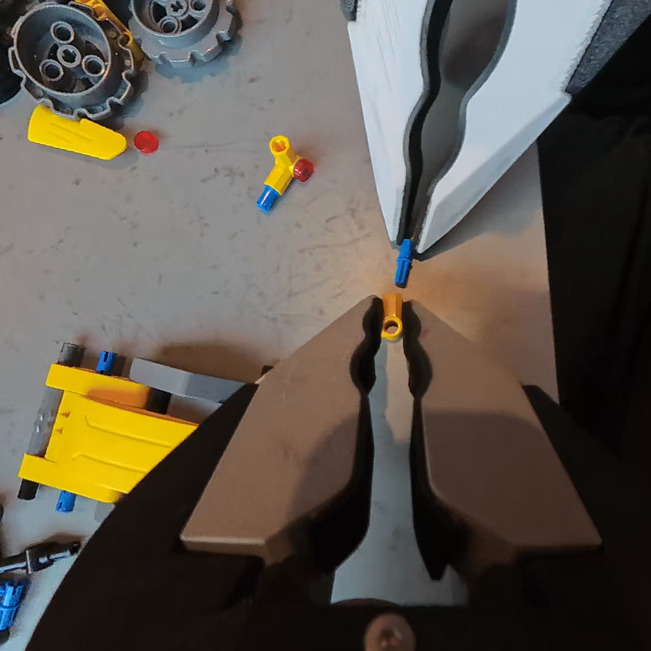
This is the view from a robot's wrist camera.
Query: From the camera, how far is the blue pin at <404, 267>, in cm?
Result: Roughly 15.1 cm.
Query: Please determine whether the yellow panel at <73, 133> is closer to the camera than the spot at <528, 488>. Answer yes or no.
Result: No.
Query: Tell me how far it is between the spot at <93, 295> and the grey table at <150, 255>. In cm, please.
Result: Roughly 2.6 cm.
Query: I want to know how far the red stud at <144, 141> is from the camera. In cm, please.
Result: Roughly 18.0 cm.
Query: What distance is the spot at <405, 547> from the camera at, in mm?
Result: Roughly 140 mm.
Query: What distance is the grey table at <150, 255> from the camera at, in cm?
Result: Roughly 17.6 cm.
